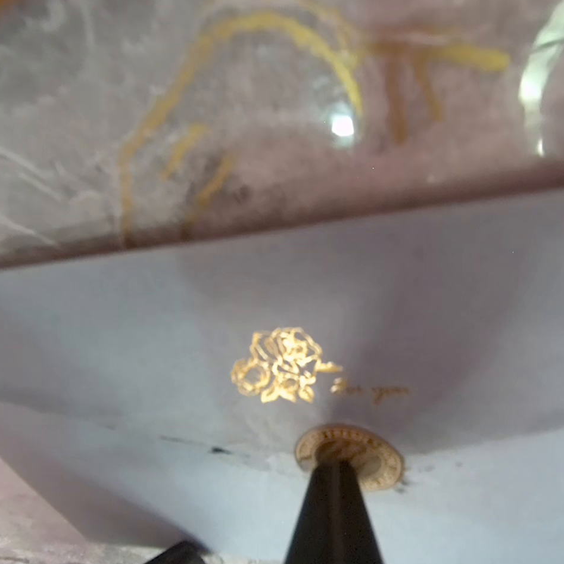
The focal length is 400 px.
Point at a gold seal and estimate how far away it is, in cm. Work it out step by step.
Location: (380, 466)
Edge pixels: (300, 438), (404, 473)
Apparent span = √((404 − 300)² + (473 − 438)²) = 110 px
Physical span ≈ 2.4 cm
Depth = focal length × physical span ÷ apparent span = 400 × 2.4 ÷ 110 = 8.7 cm
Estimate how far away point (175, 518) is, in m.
0.12
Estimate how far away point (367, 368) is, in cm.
7.5
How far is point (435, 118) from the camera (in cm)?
5.2
